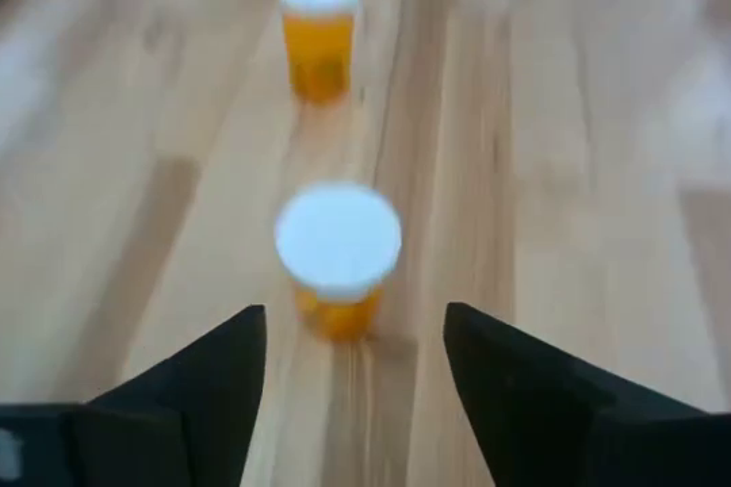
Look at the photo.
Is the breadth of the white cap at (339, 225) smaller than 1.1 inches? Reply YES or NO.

NO

